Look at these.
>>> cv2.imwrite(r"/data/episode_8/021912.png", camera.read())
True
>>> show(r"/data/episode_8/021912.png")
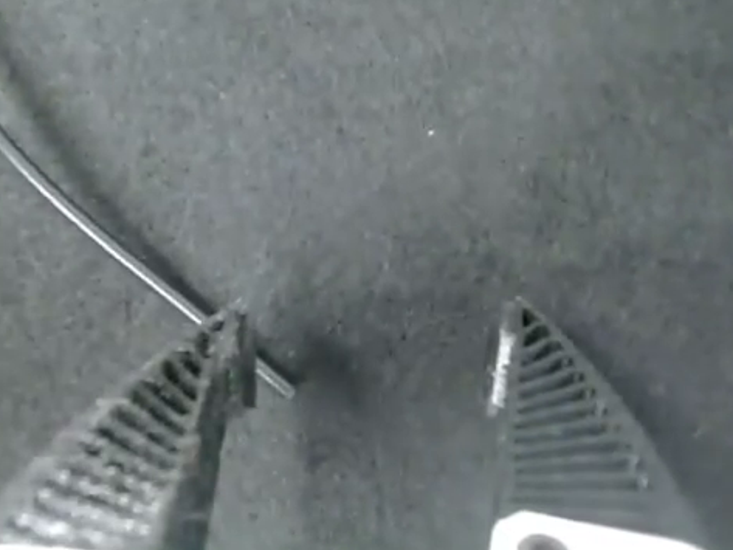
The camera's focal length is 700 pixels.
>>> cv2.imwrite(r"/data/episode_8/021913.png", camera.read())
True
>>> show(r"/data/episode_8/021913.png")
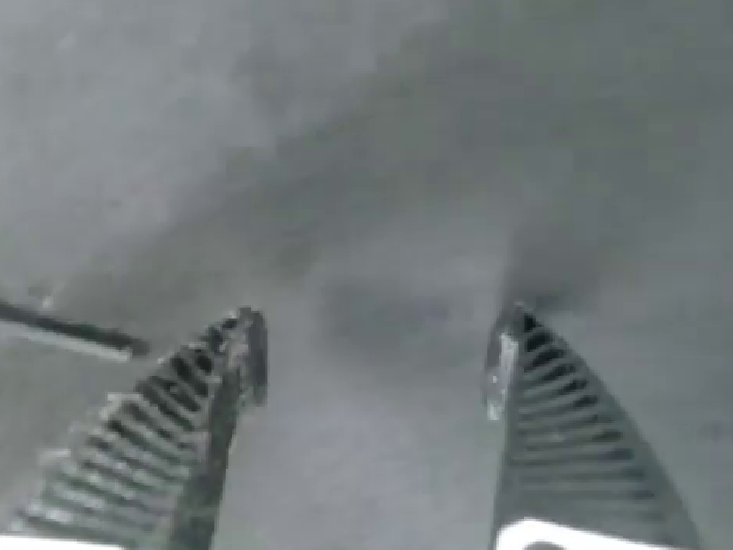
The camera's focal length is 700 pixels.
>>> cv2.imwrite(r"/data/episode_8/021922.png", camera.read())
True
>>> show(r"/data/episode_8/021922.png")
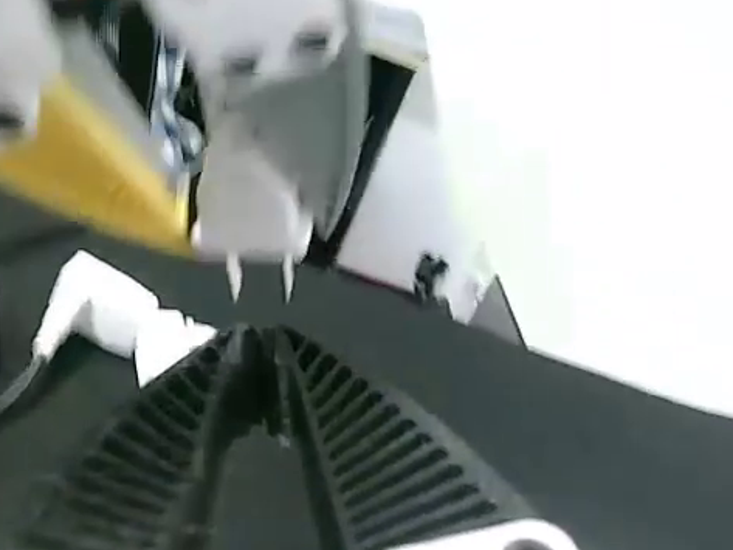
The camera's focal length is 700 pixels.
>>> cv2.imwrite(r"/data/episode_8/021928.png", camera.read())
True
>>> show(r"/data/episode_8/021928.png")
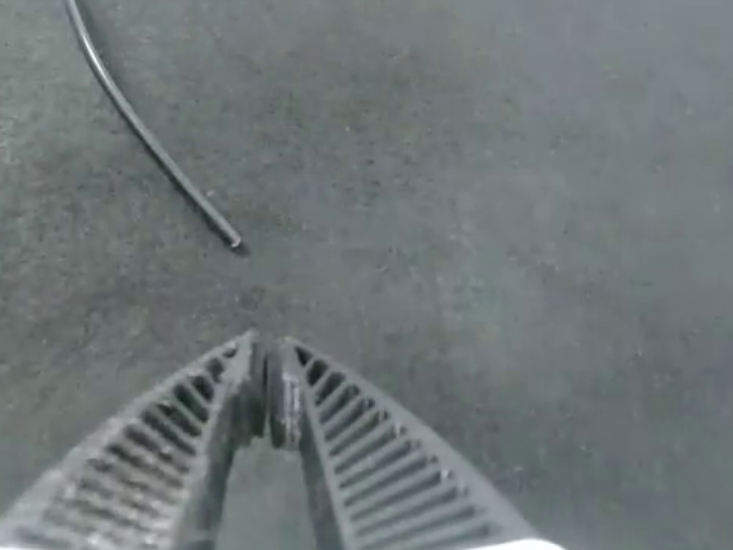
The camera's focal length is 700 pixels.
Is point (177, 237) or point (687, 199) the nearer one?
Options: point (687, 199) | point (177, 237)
point (177, 237)
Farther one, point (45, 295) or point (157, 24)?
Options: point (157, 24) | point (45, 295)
point (157, 24)
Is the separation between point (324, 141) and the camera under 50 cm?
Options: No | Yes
Yes
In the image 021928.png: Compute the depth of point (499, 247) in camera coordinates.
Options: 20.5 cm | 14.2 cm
20.5 cm
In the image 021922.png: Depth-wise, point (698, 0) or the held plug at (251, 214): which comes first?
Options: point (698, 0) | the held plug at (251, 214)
the held plug at (251, 214)
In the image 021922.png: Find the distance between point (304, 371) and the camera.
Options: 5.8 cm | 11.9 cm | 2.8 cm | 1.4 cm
11.9 cm
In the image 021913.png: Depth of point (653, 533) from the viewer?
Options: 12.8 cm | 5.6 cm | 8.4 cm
8.4 cm
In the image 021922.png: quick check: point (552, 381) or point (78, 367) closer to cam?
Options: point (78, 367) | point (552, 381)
point (78, 367)
